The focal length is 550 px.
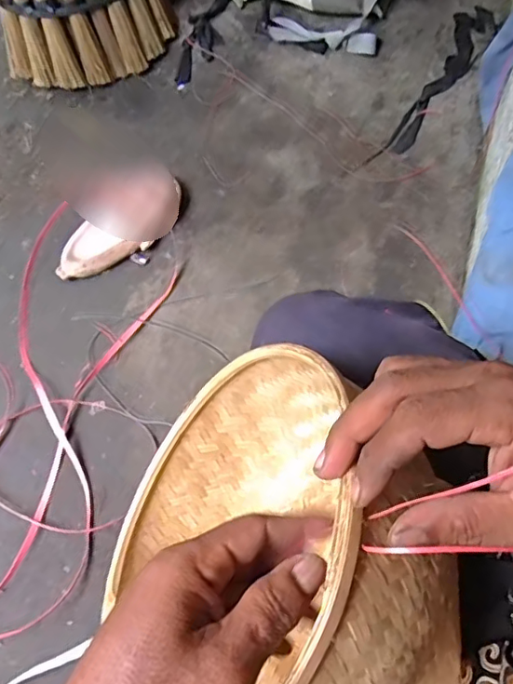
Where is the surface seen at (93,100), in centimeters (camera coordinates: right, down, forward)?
(-32.4, -48.3, 116.9)

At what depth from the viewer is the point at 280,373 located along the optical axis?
17.03 inches

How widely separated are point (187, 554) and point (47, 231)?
92.1cm

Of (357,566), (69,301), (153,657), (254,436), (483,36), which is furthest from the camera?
(483,36)

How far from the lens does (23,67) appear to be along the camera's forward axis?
3.729ft

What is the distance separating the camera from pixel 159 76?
45.93 inches

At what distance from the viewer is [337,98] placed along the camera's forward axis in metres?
1.13

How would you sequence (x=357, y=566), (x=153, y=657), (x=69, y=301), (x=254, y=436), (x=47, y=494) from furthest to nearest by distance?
(x=69, y=301), (x=47, y=494), (x=254, y=436), (x=357, y=566), (x=153, y=657)

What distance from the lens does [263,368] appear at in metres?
0.43

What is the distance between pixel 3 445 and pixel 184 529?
1.784 feet

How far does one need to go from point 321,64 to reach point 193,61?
0.851ft

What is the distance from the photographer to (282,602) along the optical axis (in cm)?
24.4

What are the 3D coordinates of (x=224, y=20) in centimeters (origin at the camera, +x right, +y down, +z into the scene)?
(-5.8, -64.8, 115.8)

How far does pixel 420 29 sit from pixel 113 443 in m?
0.98

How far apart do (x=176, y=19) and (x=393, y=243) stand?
63.9 cm

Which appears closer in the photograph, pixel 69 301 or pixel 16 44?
pixel 69 301

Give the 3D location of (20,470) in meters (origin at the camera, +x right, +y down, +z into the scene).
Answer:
(-0.370, 0.208, 0.894)

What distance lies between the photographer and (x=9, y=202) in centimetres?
112.1

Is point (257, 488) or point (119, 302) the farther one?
point (119, 302)

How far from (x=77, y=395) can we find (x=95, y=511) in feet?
0.63

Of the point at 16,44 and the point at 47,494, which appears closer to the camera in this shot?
the point at 47,494

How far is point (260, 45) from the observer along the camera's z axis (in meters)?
1.15

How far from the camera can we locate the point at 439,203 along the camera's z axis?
1034 mm
